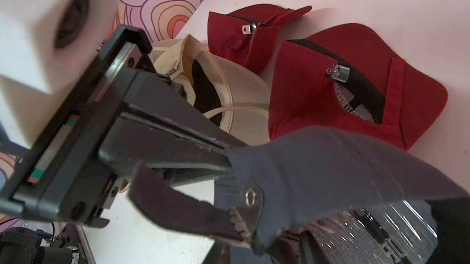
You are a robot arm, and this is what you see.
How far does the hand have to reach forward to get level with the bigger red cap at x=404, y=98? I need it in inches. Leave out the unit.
8.7
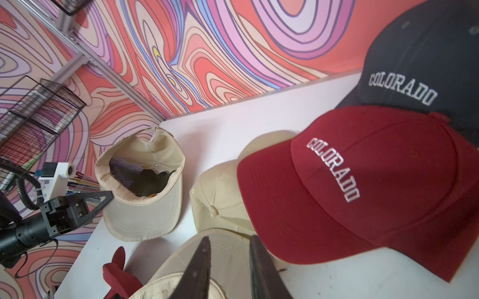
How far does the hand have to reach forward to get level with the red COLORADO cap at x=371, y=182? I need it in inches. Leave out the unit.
3.0
